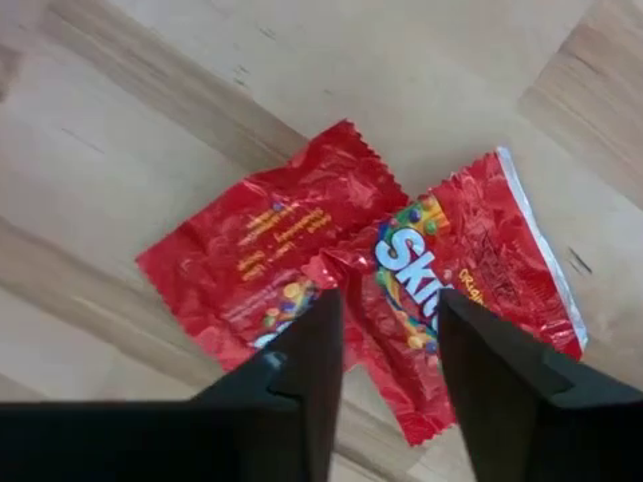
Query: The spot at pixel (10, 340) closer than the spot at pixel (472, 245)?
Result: no
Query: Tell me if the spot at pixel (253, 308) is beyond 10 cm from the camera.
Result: yes
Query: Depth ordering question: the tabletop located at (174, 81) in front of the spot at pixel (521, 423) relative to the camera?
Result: no
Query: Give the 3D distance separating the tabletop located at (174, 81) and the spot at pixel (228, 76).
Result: 1.6 cm
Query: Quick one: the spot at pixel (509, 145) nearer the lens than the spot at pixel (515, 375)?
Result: no
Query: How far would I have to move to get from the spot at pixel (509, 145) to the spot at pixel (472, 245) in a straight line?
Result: 3.4 cm
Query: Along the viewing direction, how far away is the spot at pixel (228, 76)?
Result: 13.2 cm
